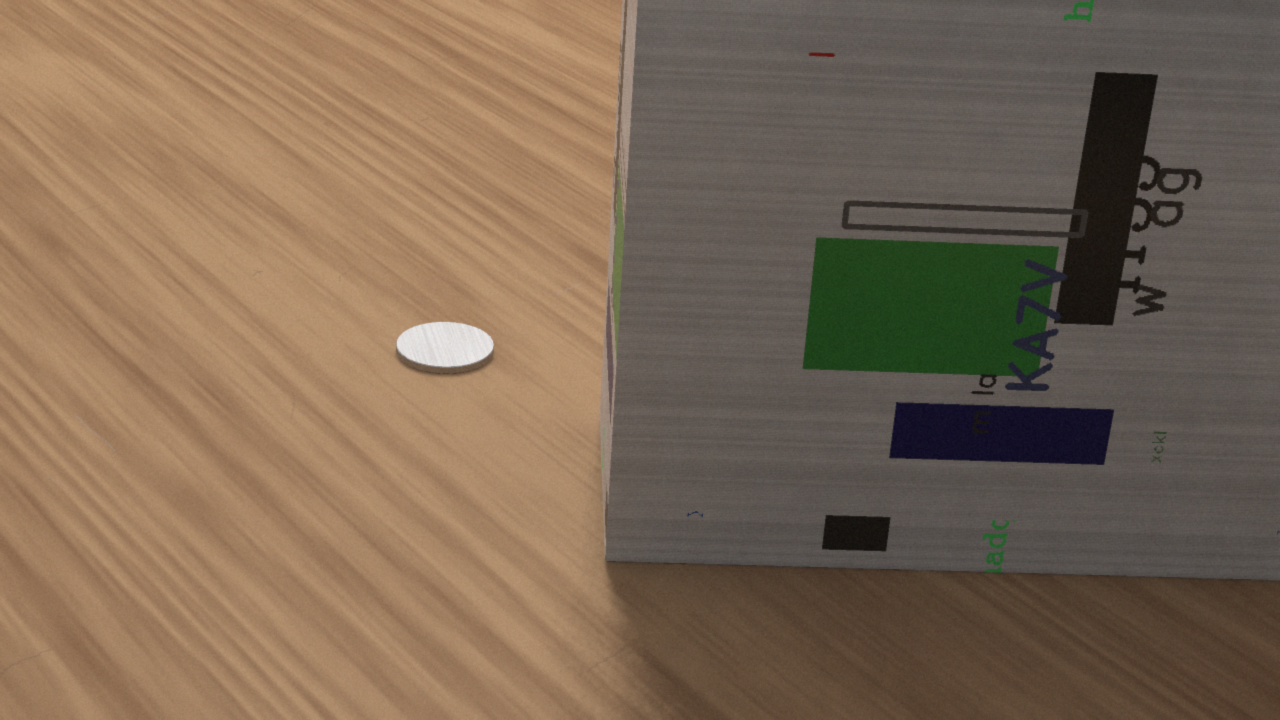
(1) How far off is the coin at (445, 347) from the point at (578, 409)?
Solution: ~0.040 metres
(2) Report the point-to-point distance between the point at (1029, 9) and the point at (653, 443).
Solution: ~0.112 metres
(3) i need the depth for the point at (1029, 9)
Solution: ~0.380 metres
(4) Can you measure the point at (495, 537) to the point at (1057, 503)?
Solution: ~0.116 metres
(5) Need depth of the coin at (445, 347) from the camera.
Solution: ~0.509 metres
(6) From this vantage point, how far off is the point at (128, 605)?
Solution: ~0.410 metres
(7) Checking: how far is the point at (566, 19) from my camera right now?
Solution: ~0.735 metres
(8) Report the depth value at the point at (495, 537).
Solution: ~0.439 metres
